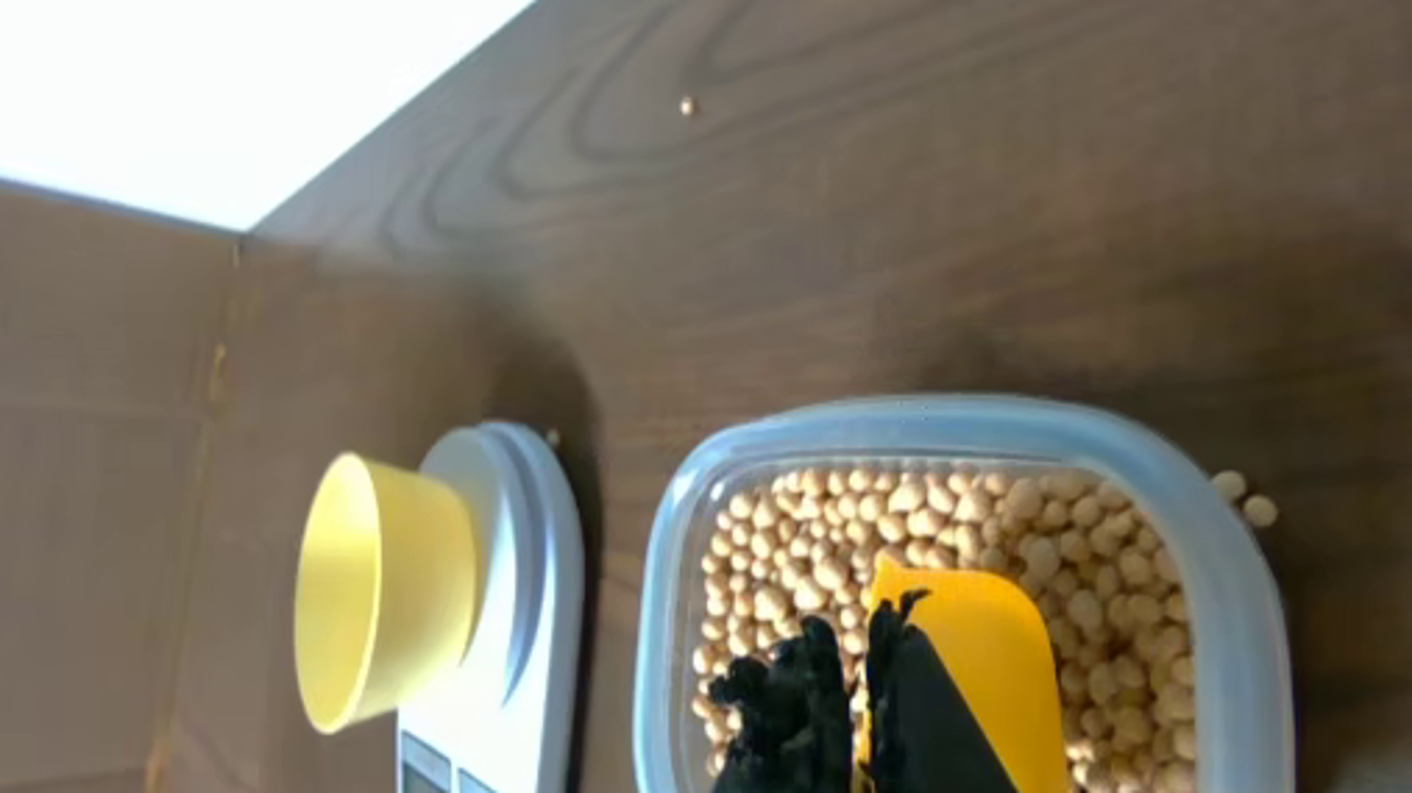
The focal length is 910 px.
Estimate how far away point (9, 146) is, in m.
0.842
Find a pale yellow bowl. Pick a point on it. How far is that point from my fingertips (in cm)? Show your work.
Where the fingertips would meet: pixel (827, 716), depth ~ 9.5 cm
Pale yellow bowl: pixel (388, 585), depth ~ 35.7 cm
Forward = object depth - fingertip depth = 35.7 - 9.5 = 26.2 cm
Right of the fingertips ~ -17.5 cm
Down from the fingertips ~ 4.5 cm
Straight-line distance = sqrt(forward**2 + right**2 + down**2) = sqrt(26.2**2 + (-17.5)**2 + 4.5**2) = 31.8 cm
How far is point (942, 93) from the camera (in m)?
0.294
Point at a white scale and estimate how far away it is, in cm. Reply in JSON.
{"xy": [488, 719], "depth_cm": 40.0}
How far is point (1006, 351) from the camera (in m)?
0.261
